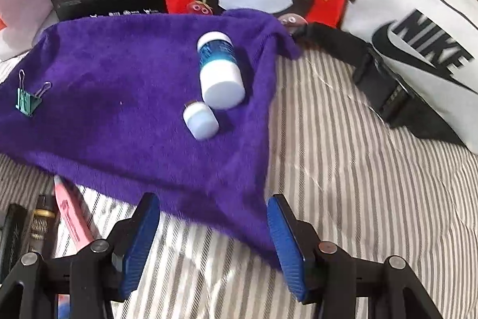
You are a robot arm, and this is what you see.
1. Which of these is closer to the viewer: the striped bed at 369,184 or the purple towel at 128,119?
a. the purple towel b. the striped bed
b.
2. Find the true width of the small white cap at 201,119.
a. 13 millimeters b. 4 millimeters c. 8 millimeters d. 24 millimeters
d.
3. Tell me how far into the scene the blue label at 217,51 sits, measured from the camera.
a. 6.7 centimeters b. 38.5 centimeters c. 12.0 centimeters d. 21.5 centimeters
d.
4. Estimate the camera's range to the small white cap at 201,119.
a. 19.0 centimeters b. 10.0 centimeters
a.
